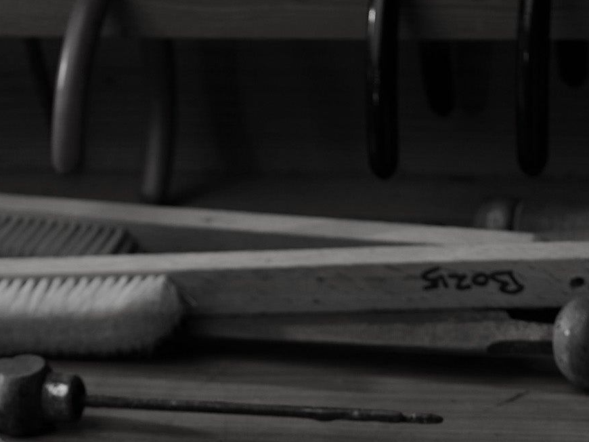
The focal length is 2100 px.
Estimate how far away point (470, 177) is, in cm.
84.2
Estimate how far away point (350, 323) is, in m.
0.699
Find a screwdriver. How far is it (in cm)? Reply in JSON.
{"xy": [24, 390], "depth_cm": 64.9}
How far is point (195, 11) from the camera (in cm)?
75.2
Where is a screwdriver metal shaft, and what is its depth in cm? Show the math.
Position in the image: (262, 410)
Opposite edges: (86, 402), (441, 418)
Span in pixels = sqrt((441 - 86)**2 + (418 - 402)**2) = 355 px
True span ~ 11.1 cm
Distance = focal length * true span / span in pixels = 2100 * 11.1 / 355 = 65.7 cm
